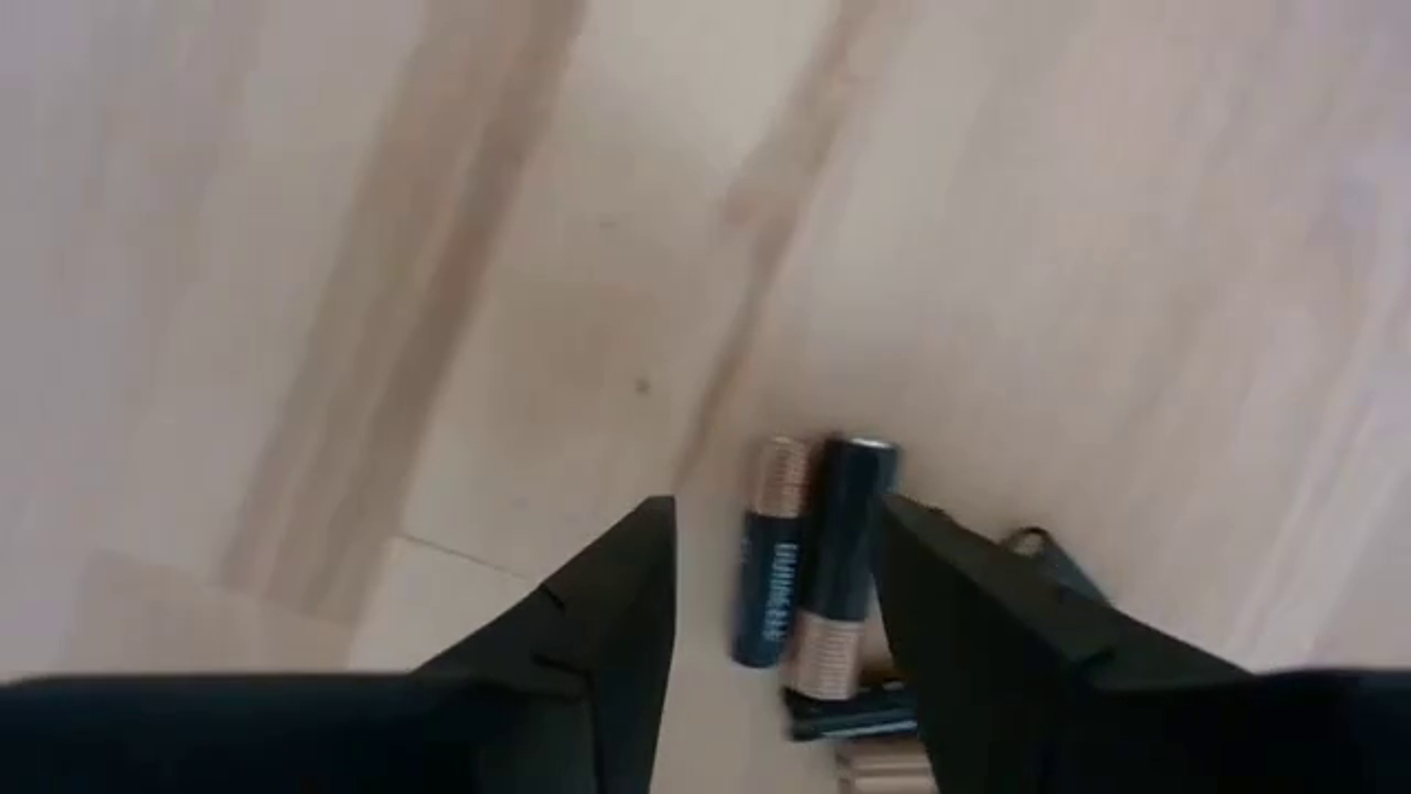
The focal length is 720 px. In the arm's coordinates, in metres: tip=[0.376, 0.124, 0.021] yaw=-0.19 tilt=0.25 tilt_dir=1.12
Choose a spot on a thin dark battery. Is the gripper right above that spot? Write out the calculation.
Thin dark battery: pixel (772, 539)
Where the gripper would land: (758, 487)
Gap right in the picture ≈ 0.002 m
Gap up in the picture ≈ -0.009 m
Picture right, in the arm's axes = (cos(yaw), sin(yaw)) = (cos(-0.19), sin(-0.19)) = (0.982, -0.189)
Picture up, in the arm's axes = (-sin(yaw), cos(yaw)) = (0.189, 0.982)
Move = gap right × picture right + gap up × picture up = 0.002 × (0.982, -0.189) + (-0.009) × (0.189, 0.982) = (0.000, -0.009) m
Target = tip + move = (0.376, 0.124) + (0.000, -0.009) = (0.376, 0.115) m
Length of the move = √(0.000² + (-0.009)²) = 0.009 m
Lined up (within 0.02 m)? 0.009 < 0.02, so yes
